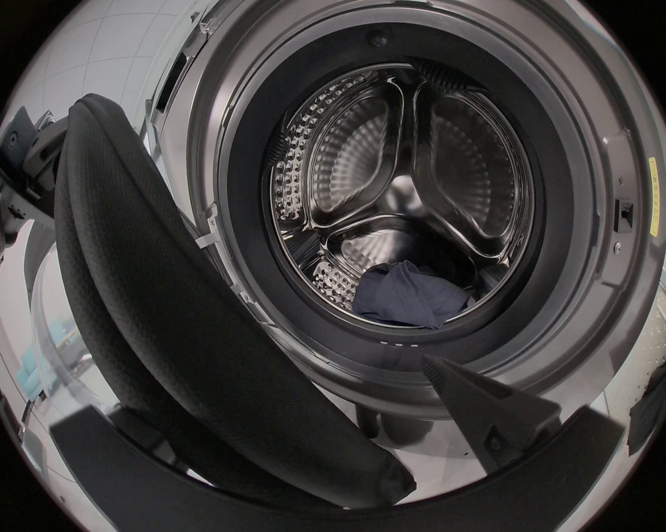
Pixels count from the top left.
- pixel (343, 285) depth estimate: 18.3 inches.
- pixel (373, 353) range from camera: 8.0 inches.
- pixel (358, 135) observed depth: 13.8 inches.
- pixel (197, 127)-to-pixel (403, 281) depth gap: 4.1 inches.
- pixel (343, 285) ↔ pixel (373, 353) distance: 10.6 inches.
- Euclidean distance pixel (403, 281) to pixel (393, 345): 3.5 inches.
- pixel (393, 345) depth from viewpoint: 8.1 inches.
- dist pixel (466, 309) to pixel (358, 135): 15.6 inches.
